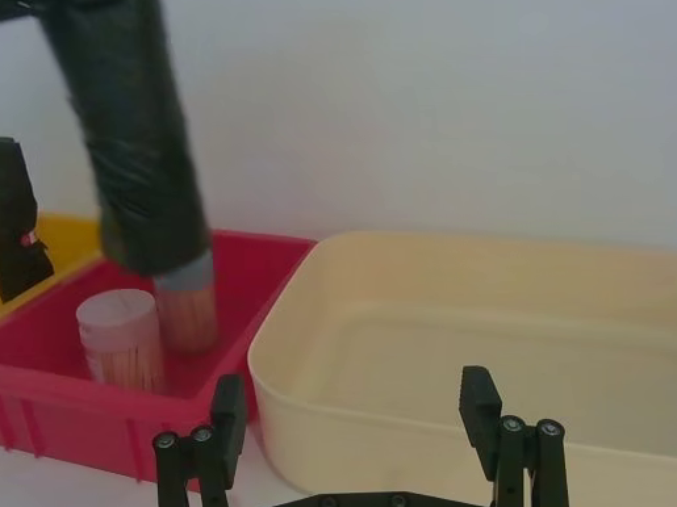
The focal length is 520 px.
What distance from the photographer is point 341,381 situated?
0.362 metres

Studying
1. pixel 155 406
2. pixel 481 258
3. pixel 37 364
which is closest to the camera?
pixel 155 406

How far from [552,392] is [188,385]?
0.818ft

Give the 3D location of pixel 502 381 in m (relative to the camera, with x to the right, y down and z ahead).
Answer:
(0.114, 0.089, 0.360)

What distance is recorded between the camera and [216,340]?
0.392m

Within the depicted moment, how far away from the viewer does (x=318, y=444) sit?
24.9 cm

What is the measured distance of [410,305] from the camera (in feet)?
1.416

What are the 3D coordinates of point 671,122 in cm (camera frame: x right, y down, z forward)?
(23.6, -9.3, 37.5)

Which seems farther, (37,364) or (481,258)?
(481,258)

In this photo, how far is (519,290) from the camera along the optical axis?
1.360 feet

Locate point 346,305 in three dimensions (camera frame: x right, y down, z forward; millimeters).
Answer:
(6, 43, 430)

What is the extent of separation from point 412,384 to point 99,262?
24.8 centimetres

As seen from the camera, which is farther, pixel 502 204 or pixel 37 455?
pixel 502 204

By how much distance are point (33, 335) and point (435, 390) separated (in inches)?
10.60

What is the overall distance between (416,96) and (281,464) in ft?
0.949

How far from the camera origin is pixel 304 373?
36.2 cm

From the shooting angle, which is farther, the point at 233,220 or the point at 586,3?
the point at 233,220

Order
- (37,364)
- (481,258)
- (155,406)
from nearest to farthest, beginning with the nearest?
(155,406) → (37,364) → (481,258)

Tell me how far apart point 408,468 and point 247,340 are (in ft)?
0.386

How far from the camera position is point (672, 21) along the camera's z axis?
351 mm

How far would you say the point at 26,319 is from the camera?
0.322 m

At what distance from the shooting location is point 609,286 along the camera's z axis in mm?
398

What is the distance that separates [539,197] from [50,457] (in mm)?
391
